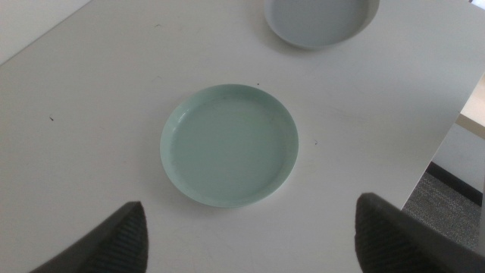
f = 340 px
Distance from the end of the fingers to the green bowl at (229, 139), please. Report lengths in cm. Return JSON.
=> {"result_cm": 37.0}
